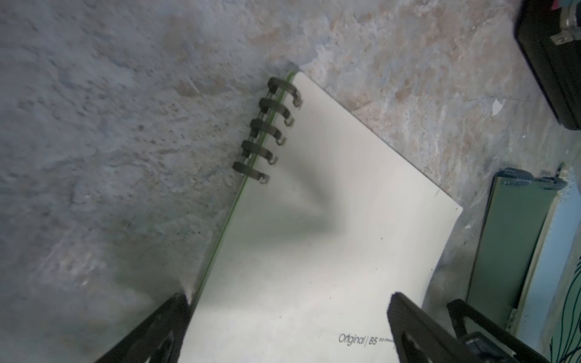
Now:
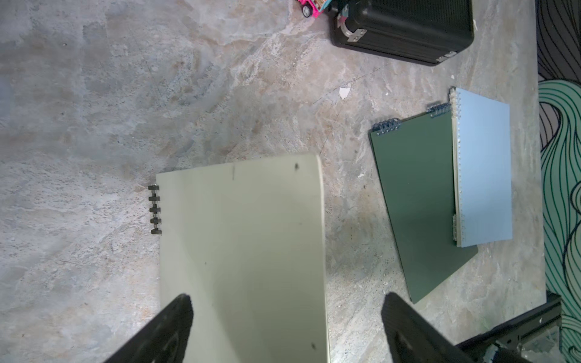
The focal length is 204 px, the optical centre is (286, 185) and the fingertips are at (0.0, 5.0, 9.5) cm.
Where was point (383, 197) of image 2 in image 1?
[473, 263]
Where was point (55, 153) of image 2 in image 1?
out of view
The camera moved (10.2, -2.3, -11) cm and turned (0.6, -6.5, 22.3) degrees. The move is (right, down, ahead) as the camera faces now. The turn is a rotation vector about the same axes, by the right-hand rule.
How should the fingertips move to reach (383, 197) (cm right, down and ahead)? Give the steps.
In image 1: (473, 263)
Lens distortion: small
Without the rotation = (473, 263) rotated by (-0.6, 6.5, -22.3) degrees = (540, 184)
Shift in x = 540 - 383 = 157 px
Pixels from centre = 540 - 286 = 254 px
Depth = (focal length * move right - pixels from centre * move ahead) / shift = (204 * 10.2 - 254 * (-11)) / 157 = (2080.8 - (-2794)) / 157 = 4874.8 / 157 = 31.0 cm
Right of the camera = (x - centre x) * depth / focal length = (383 - 286) * 31.0 / 204 = 14.7 cm
Down from the camera = (y - centre y) * depth / focal length = (197 - 185) * 31.0 / 204 = 1.8 cm
From the fingertips = (right, down, depth) - fingertips = (14.7, 1.8, 31.0) - (0.0, 5.0, 9.5) = (14.7, -3.2, 21.5) cm
Would the fingertips close on that exact spot? no
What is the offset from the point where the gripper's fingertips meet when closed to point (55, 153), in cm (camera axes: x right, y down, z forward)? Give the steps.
In image 1: out of view, so can't triangulate
Estimated depth ≈ 17.9 cm
Right of the camera = (x - centre x) * depth / focal length = (55 - 286) * 17.9 / 204 = -20.3 cm
Down from the camera = (y - centre y) * depth / focal length = (153 - 185) * 17.9 / 204 = -2.8 cm
From the fingertips = (right, down, depth) - fingertips = (-20.3, -2.8, 17.9) - (0.0, 5.0, 9.5) = (-20.3, -7.8, 8.4) cm
Would the fingertips close on that exact spot? no
